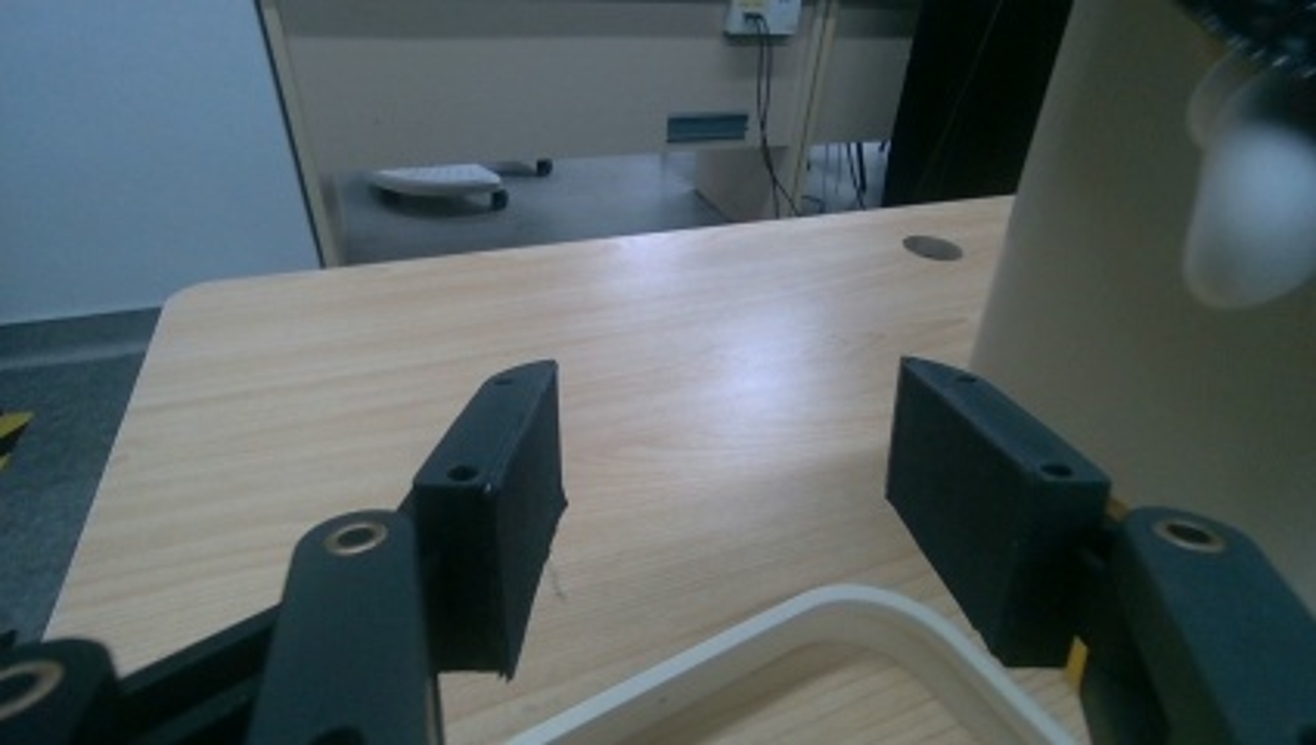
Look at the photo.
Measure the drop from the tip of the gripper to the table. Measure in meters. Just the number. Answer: 0.145
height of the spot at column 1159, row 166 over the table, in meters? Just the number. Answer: 0.166
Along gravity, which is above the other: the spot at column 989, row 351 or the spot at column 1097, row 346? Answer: spot at column 1097, row 346
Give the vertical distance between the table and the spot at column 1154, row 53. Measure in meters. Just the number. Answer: 0.192
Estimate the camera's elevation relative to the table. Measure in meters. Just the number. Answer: 0.214
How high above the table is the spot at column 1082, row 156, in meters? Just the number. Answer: 0.162
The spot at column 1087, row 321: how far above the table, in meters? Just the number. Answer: 0.117
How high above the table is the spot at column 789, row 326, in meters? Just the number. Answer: 0.000
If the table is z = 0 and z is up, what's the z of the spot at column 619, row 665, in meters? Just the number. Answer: 0.000
